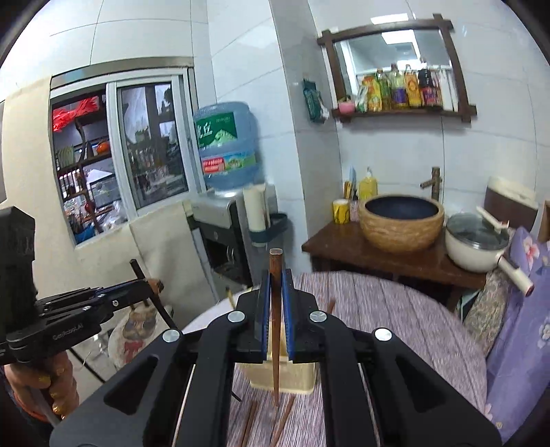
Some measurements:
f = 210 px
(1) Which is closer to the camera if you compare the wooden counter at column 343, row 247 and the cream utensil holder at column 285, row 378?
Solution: The cream utensil holder is closer to the camera.
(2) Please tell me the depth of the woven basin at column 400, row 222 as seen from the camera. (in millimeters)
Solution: That's 627 mm.
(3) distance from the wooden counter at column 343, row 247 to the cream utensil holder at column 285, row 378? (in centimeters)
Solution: Around 62.1 cm, point to point.
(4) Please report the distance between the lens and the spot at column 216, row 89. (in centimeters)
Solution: Depth: 99.8 cm.
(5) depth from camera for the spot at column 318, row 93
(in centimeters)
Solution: That's 83.3 cm.
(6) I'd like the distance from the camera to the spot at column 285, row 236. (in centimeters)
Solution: Around 106.3 cm.
